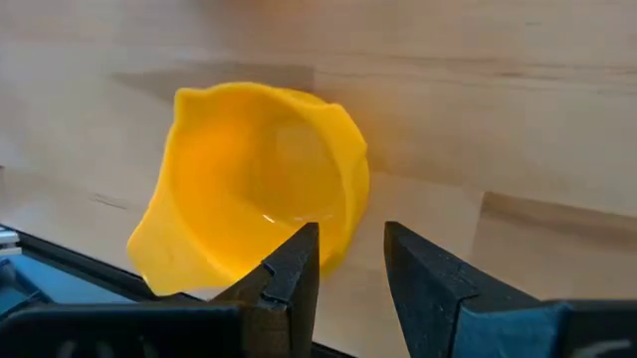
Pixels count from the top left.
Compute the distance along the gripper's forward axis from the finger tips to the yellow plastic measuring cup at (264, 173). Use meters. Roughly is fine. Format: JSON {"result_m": 0.04}
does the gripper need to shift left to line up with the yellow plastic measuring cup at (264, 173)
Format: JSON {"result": true}
